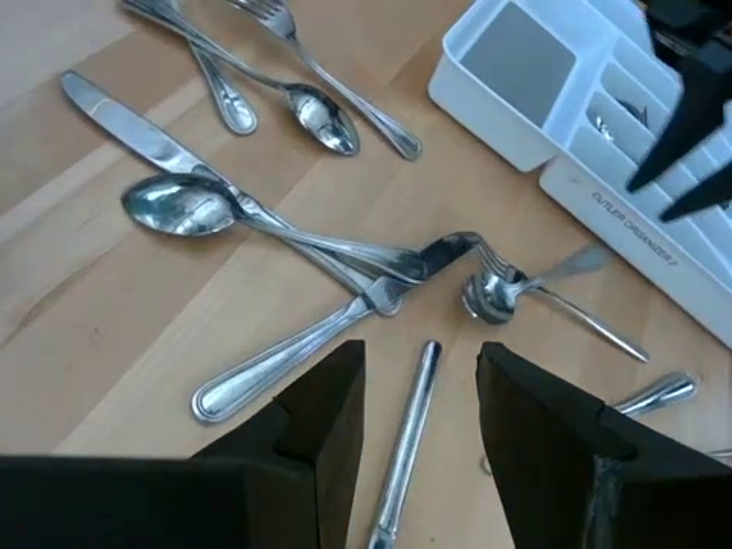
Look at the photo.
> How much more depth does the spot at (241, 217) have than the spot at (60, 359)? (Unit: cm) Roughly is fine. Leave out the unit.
6
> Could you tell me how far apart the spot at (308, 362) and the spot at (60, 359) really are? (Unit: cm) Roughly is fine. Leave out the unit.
12
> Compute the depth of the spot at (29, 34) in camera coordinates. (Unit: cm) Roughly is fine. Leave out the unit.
28
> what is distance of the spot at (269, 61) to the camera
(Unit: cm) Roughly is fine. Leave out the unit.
35
